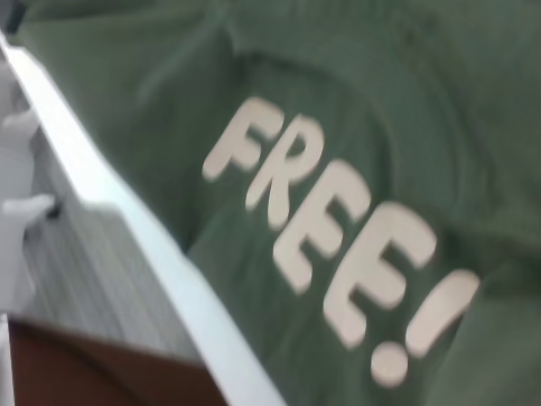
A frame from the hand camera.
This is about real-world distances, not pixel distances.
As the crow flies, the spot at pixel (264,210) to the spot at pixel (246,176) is 2.9 cm.
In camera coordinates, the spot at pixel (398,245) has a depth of 27.3 cm.
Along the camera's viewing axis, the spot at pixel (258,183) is 34.9 cm out.
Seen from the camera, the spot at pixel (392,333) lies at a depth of 26.3 cm.
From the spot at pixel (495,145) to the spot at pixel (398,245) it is 5.3 cm.
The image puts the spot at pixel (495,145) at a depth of 26.1 cm.
